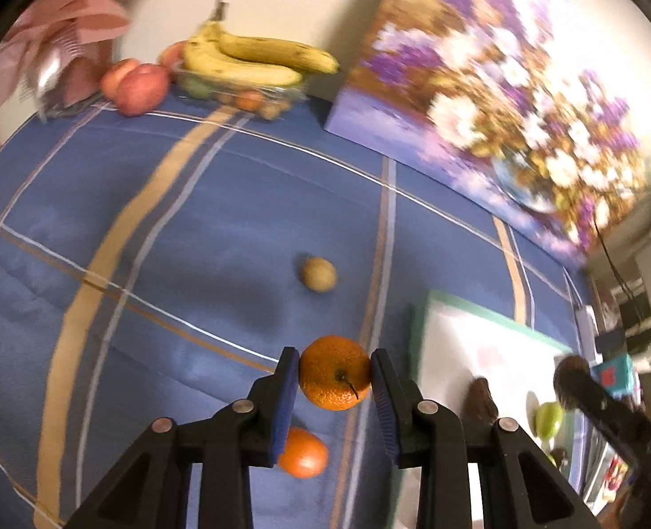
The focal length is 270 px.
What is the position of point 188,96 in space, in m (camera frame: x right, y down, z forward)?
(-0.191, -0.237, 0.295)

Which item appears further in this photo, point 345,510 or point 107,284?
point 107,284

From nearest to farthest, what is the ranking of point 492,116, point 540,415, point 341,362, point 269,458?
1. point 269,458
2. point 341,362
3. point 540,415
4. point 492,116

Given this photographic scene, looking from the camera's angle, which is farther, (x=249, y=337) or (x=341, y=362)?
(x=249, y=337)

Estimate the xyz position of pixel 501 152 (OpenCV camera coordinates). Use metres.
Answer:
(0.245, -0.163, 0.305)

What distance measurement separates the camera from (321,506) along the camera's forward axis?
135 millimetres

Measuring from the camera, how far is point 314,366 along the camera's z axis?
0.11 meters

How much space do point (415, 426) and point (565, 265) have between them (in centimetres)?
58.9

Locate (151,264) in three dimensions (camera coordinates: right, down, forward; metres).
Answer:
(-0.136, -0.002, 0.183)

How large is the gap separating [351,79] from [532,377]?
43.2 centimetres

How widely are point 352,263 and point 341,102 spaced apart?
0.705ft

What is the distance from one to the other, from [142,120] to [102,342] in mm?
273

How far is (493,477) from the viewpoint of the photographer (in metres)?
0.05

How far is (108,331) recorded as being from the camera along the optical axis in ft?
0.49

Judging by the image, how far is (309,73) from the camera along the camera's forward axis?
29.2 centimetres

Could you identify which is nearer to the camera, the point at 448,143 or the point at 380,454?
the point at 380,454

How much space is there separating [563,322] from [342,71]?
0.54m

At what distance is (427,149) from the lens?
1.080 feet

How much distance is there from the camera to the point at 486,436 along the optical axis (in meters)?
0.06

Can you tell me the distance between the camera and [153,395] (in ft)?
0.46

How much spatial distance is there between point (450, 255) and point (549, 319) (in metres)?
0.22

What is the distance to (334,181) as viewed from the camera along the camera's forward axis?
0.28m

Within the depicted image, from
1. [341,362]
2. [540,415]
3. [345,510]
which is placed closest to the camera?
[341,362]
